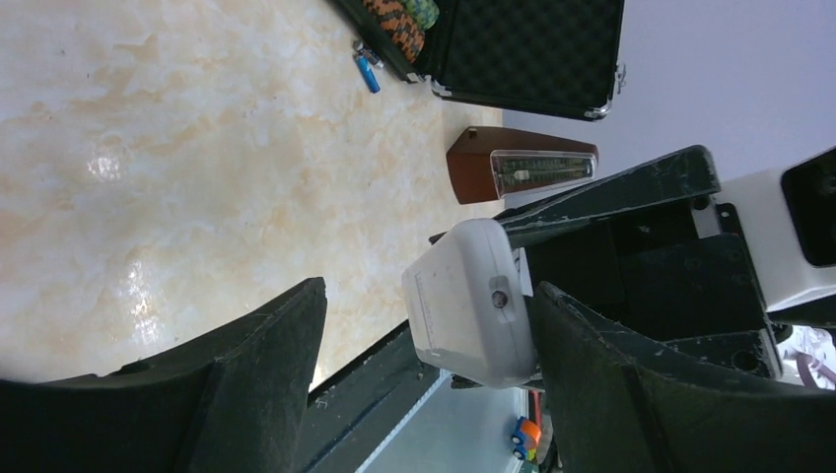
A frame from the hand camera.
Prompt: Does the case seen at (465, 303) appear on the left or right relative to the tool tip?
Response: That's right.

